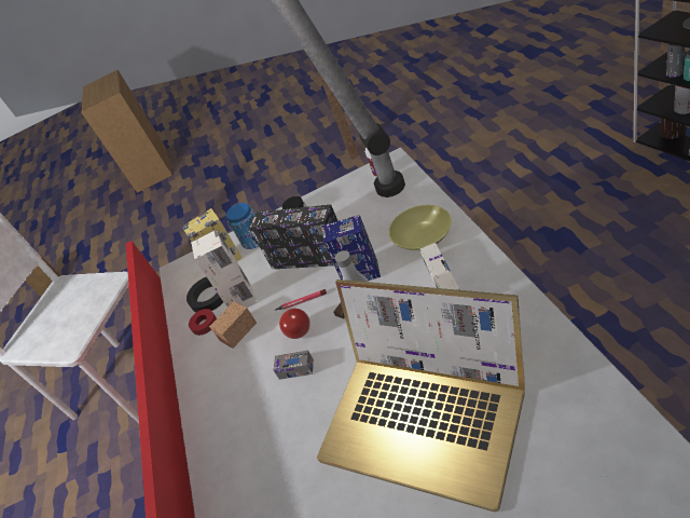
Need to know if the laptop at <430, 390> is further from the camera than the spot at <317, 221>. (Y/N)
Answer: N.
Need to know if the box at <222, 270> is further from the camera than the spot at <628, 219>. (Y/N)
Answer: N.
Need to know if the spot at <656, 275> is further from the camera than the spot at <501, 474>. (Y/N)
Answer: Y.
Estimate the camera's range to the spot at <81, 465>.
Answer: 2.20 m.
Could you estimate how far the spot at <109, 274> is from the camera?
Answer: 2.25 m.
